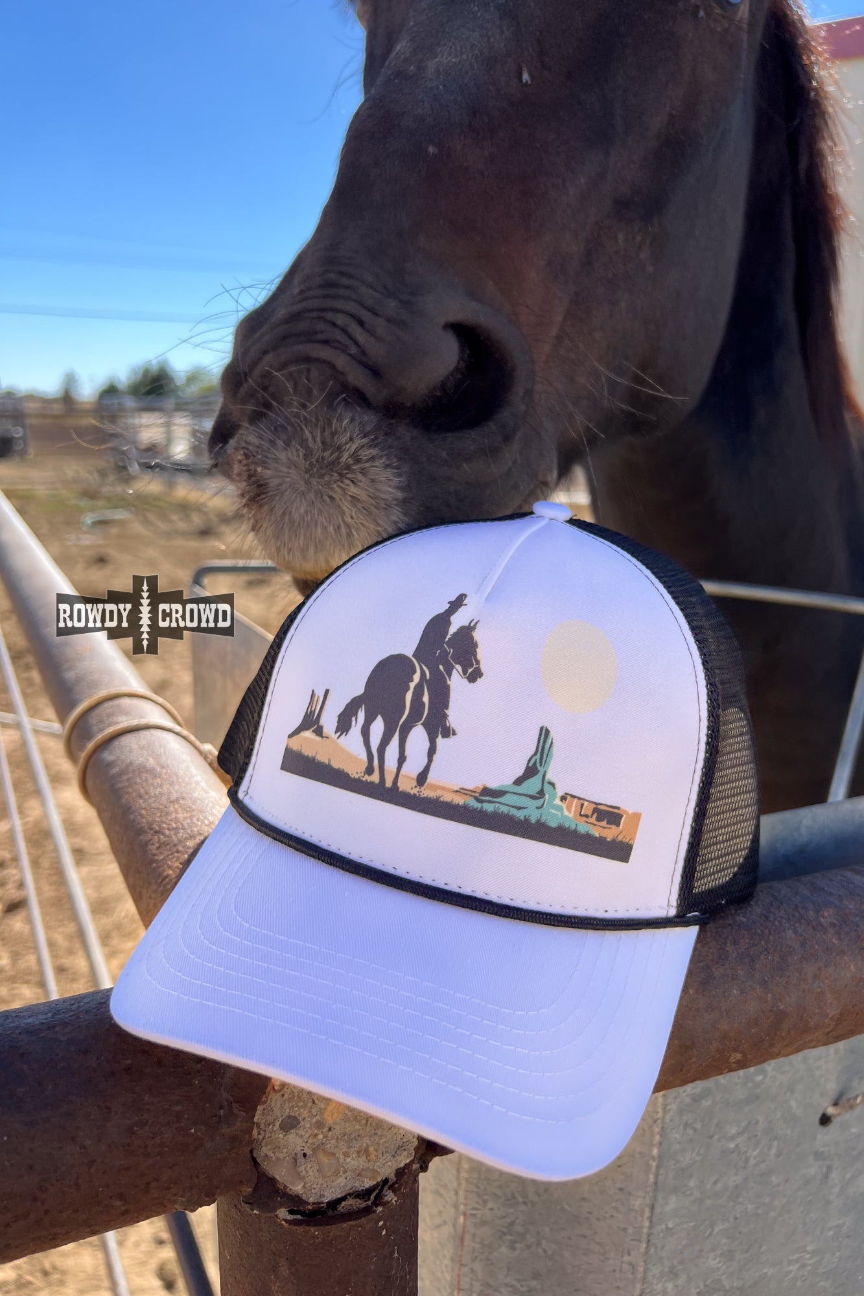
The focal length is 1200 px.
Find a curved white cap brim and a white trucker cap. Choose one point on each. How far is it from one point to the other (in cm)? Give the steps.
Curved white cap brim: at (408, 1006), depth ≈ 37.8 cm
White trucker cap: at (470, 840), depth ≈ 41.1 cm
Gap across the image ≈ 5.1 cm
Depth gap = 41.1 - 37.8 = 3.3 cm
Total distance = sqrt(gap across the image^2 + depth gap^2) = sqrt(5.1^2 + 3.3^2) = 6.1 cm
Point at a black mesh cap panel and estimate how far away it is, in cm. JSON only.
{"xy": [725, 748], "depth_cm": 42.3}
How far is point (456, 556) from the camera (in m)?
0.460
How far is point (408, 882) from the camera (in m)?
0.409
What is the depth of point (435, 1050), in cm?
36.5
